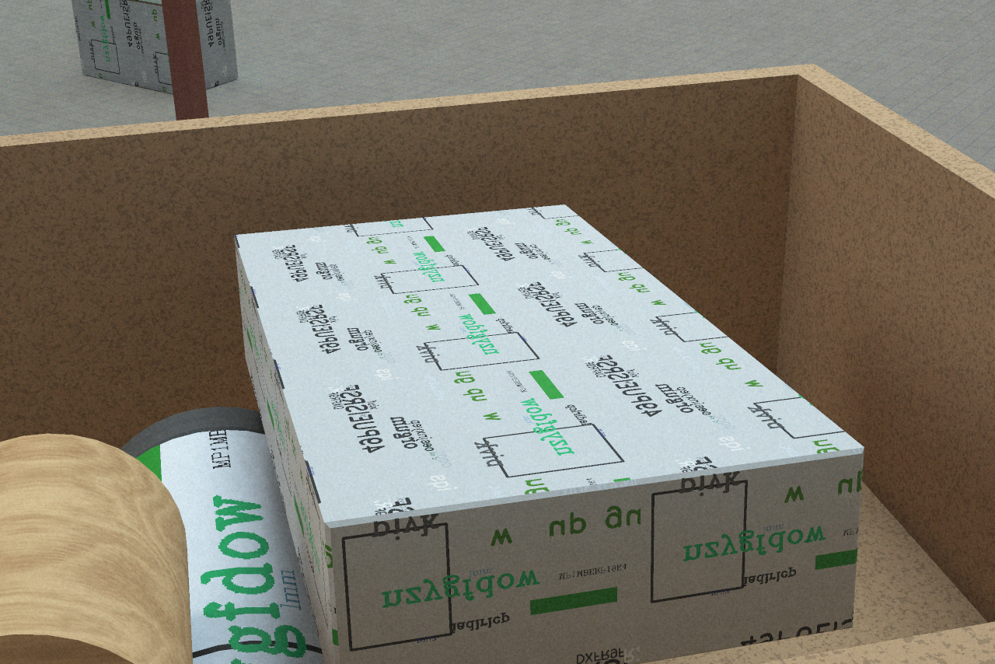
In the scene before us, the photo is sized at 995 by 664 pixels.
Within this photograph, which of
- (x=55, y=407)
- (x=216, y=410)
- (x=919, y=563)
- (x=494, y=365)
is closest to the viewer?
(x=494, y=365)

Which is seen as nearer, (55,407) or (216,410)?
(216,410)

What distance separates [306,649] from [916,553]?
0.712 feet

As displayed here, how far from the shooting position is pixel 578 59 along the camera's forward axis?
384.2 cm

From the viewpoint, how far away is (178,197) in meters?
0.444

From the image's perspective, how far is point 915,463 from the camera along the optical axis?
42.8 centimetres

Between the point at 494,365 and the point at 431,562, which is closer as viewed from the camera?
the point at 431,562

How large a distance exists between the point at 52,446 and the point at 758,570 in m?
0.134

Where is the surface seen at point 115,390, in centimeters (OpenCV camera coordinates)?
(-12.5, 1.9, 46.6)

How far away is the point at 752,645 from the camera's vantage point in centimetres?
39.1

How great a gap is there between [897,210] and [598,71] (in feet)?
11.094

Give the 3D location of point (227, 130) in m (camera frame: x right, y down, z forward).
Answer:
(-0.083, -0.062, 0.438)

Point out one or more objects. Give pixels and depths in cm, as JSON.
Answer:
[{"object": "box", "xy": [533, 450], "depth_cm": 26.2}]

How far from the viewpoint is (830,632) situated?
0.395 metres

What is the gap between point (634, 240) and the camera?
48.8cm

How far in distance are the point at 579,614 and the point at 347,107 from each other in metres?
0.241

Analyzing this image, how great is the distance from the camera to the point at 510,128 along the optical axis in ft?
1.508

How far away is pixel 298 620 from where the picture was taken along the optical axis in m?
0.295
